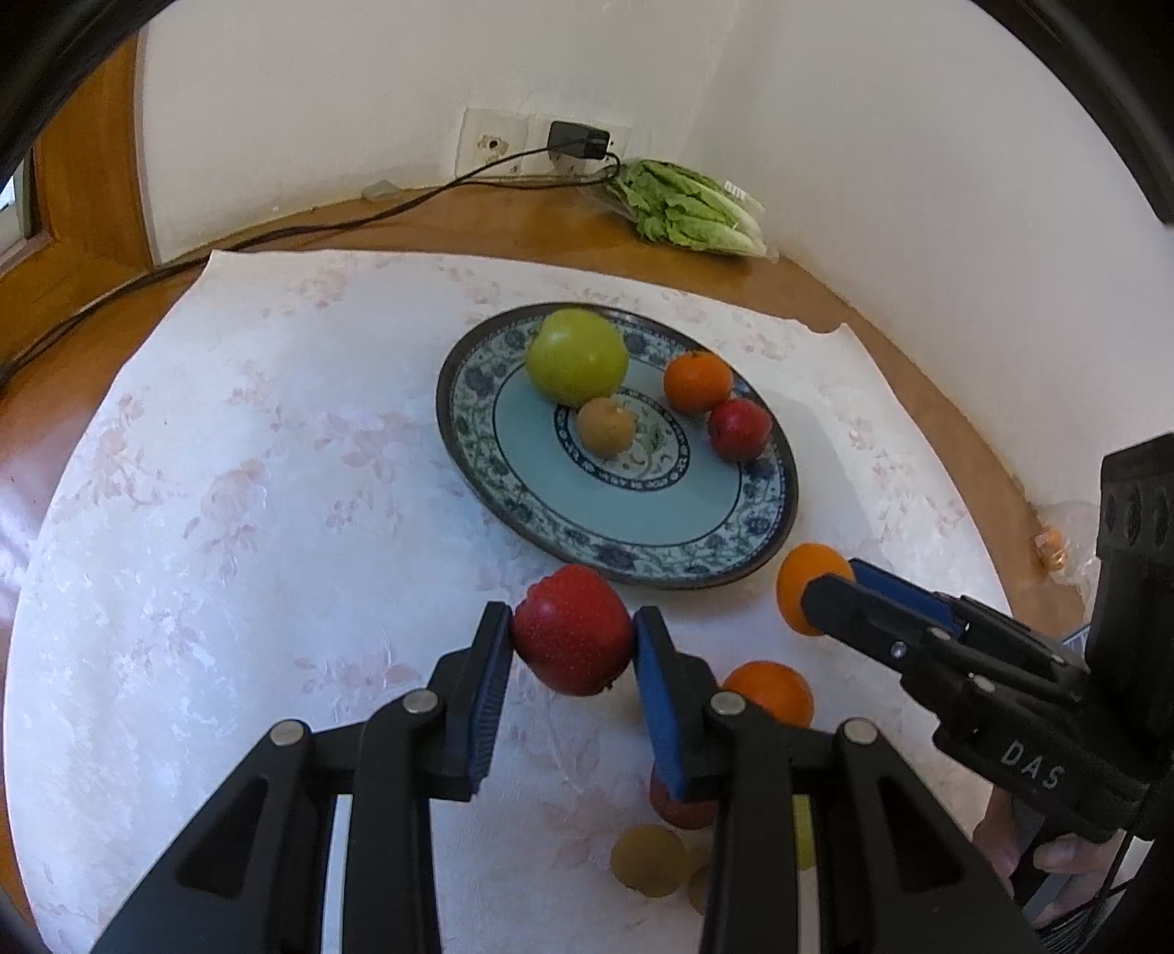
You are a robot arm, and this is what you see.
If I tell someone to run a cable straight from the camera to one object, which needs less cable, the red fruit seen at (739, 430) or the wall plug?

the red fruit

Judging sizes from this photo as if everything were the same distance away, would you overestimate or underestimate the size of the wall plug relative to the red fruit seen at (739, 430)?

underestimate

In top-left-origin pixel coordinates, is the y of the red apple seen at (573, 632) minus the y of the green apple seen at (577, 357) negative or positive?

positive

